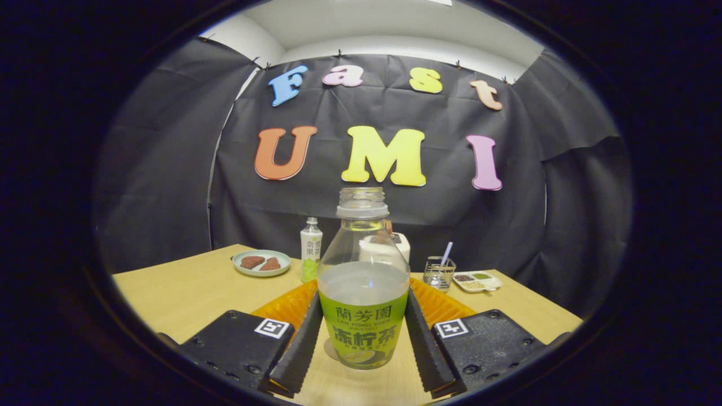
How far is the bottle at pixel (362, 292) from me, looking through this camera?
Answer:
8.9 centimeters
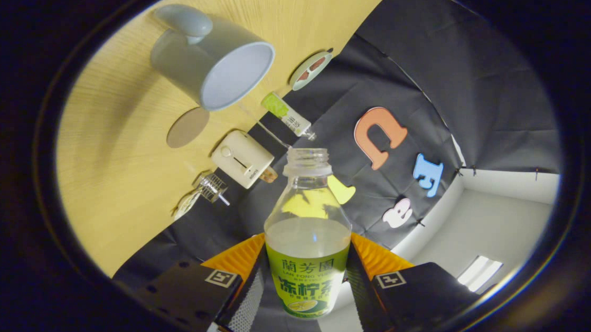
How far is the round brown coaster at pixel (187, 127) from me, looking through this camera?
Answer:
30.1 centimeters
